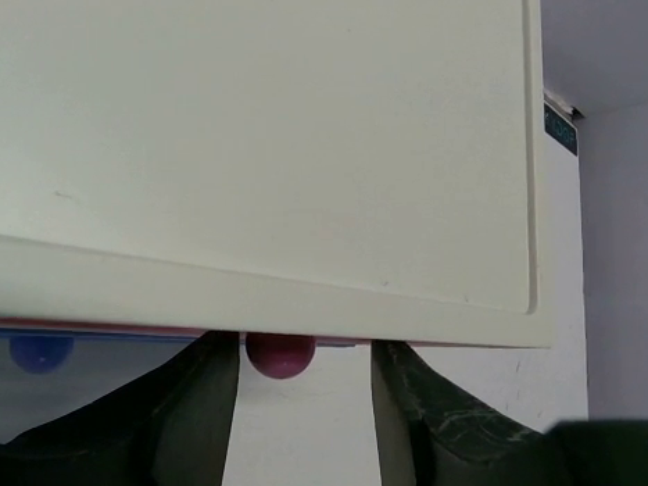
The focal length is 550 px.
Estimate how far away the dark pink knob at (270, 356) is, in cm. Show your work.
True size: about 1.8 cm
Opposite edges: (247, 356), (312, 356)
Size in pixels = 312 - 247 = 65 px
Distance = focal length * true size / size in pixels = 550 * 1.8 / 65 = 15.2 cm
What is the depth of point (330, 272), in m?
0.11
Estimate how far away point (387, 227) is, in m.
0.12
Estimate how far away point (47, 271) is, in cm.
7.3
